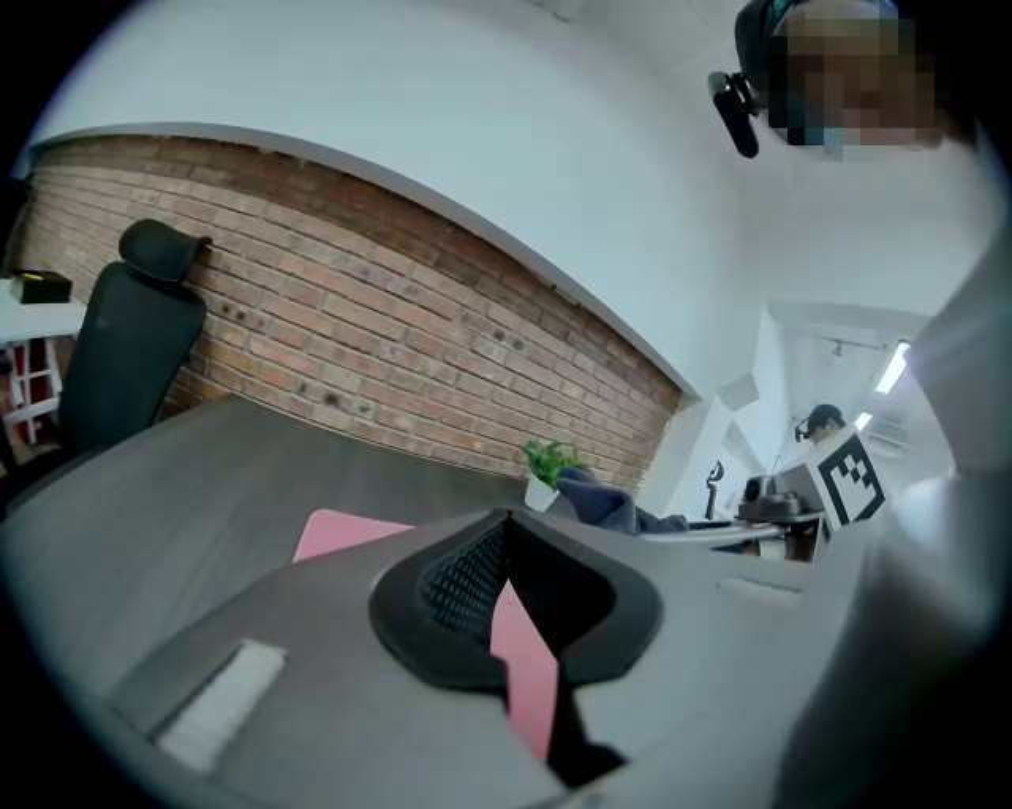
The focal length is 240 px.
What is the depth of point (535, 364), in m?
0.795
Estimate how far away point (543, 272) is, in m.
0.661
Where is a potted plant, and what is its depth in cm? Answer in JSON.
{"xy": [546, 462], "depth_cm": 69.8}
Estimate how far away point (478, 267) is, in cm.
65.1
